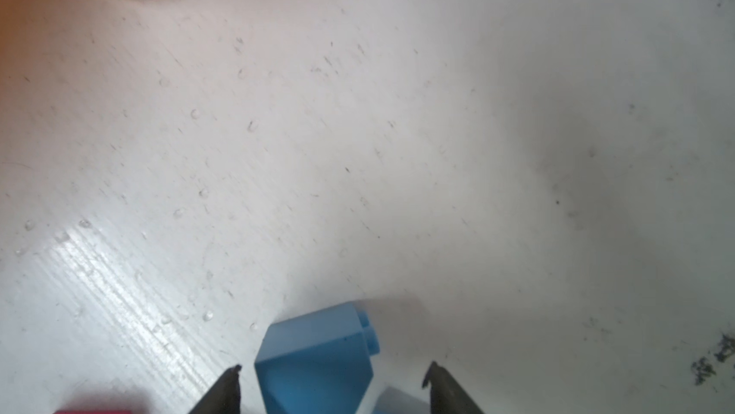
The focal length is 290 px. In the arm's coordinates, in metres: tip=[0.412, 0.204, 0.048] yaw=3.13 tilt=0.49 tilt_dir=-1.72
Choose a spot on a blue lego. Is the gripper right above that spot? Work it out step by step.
Blue lego: pixel (314, 370)
Where the gripper would land: (336, 376)
Offset right in the picture ≈ -0.007 m
Offset up in the picture ≈ 0.002 m
Picture right, in the arm's axes = (cos(yaw), sin(yaw)) = (cos(3.13), sin(3.13)) = (-1.000, 0.012)
Picture up, in the arm's axes = (-sin(yaw), cos(yaw)) = (-0.012, -1.000)
Move = offset right * picture right + offset up * picture up = -0.007 * (-1.000, 0.012) + 0.002 * (-0.012, -1.000) = (0.007, -0.002) m
New position = tip + move = (0.412, 0.204) + (0.007, -0.002) = (0.419, 0.202) m
Length of the move = sqrt(0.007^2 + (-0.002)^2) = 0.007 m
Lined up (within 0.02 m)? 0.007 < 0.02, so yes
